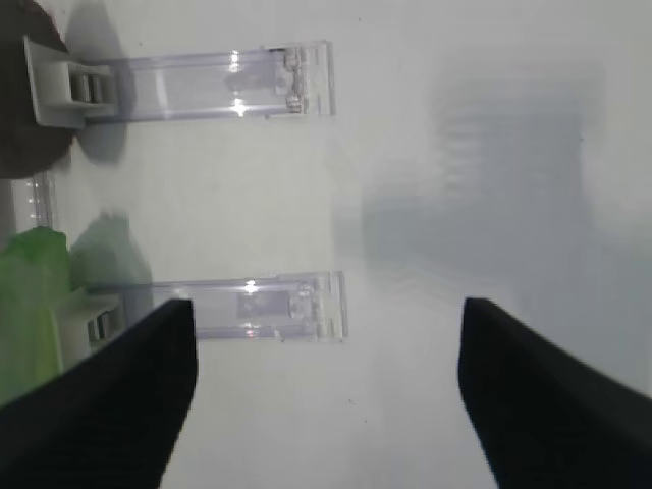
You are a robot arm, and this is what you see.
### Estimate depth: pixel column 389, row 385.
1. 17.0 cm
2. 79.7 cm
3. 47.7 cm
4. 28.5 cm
4

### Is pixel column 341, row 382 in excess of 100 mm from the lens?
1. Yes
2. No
1

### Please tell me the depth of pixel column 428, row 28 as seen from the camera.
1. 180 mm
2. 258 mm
2

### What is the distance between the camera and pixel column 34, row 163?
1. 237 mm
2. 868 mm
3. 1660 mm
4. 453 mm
1

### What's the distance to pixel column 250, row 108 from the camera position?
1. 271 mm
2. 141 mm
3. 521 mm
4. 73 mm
1

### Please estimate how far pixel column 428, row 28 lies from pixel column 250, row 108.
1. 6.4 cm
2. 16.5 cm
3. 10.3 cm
3

